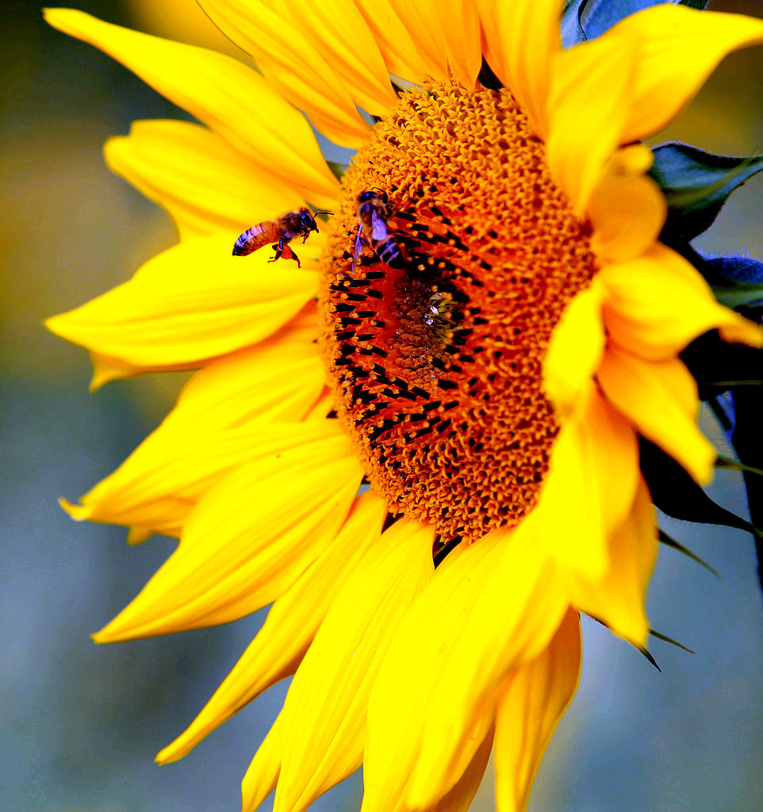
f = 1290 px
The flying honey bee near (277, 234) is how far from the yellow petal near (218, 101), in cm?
My estimate is 2.3 cm.
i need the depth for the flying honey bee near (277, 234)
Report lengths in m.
Around 0.195 m.
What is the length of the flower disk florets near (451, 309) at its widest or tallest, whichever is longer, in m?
Roughly 0.064 m.
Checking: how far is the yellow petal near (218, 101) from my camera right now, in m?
Its depth is about 0.197 m.
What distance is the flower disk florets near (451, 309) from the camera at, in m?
It's roughly 0.178 m from the lens.
